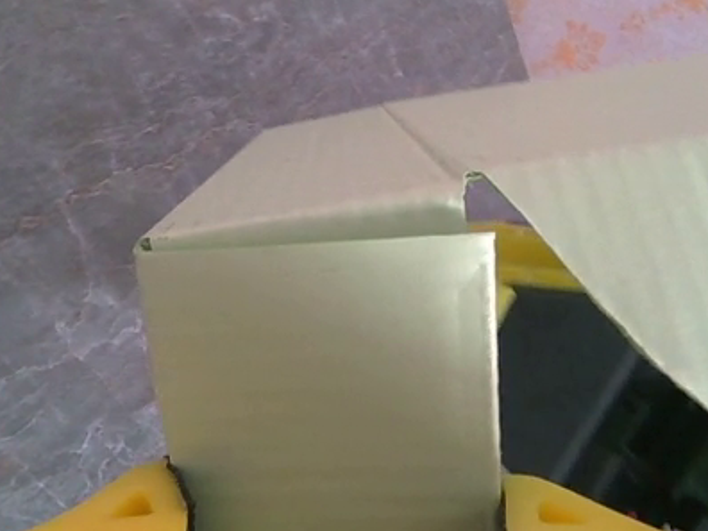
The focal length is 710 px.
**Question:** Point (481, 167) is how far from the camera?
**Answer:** About 8.4 cm.

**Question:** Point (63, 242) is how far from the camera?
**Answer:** About 28.9 cm.

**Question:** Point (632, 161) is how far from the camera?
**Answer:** About 8.1 cm.

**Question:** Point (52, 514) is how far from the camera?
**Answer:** About 26.1 cm.

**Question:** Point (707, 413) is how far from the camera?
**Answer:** About 17.0 cm.

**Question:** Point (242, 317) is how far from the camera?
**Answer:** About 7.9 cm.

